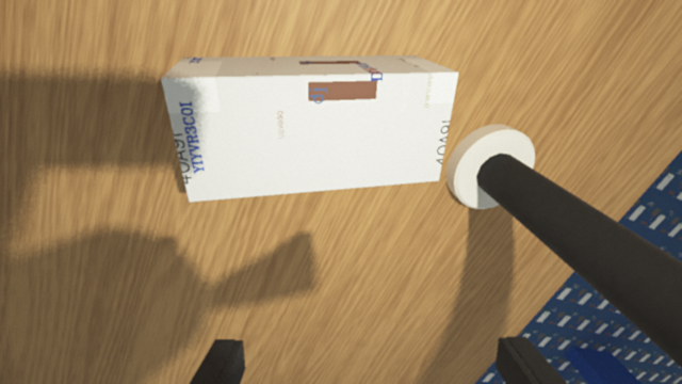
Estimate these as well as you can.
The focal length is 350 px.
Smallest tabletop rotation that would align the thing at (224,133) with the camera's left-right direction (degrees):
1 deg
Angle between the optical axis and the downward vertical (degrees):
32 deg
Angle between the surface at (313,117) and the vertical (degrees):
90 deg
